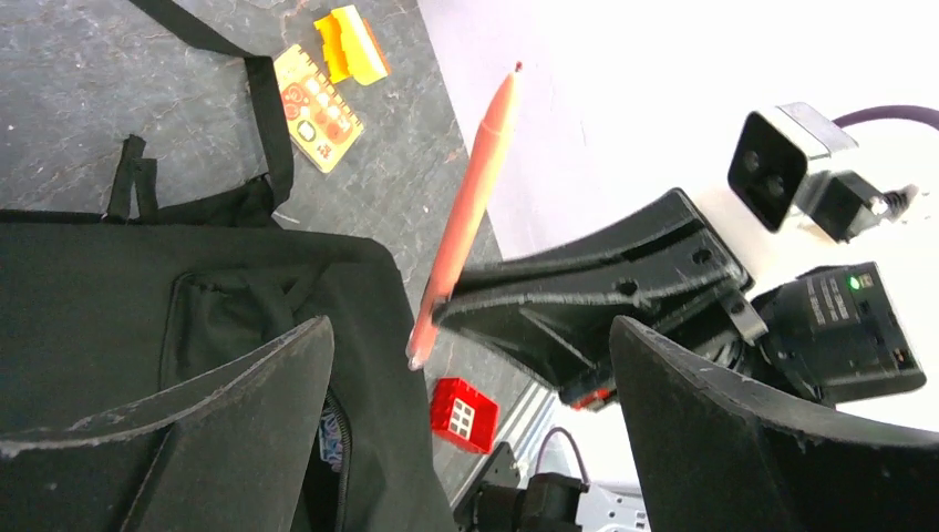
Turn this photo 90° to the right: does the zip at x=347, y=448 end up below or above the shoulder strap at x=194, y=32?
(A) above
(B) below
B
Which half of a mirrored copy of this photo contains the shoulder strap at x=194, y=32, left or right?
(A) right
(B) left
A
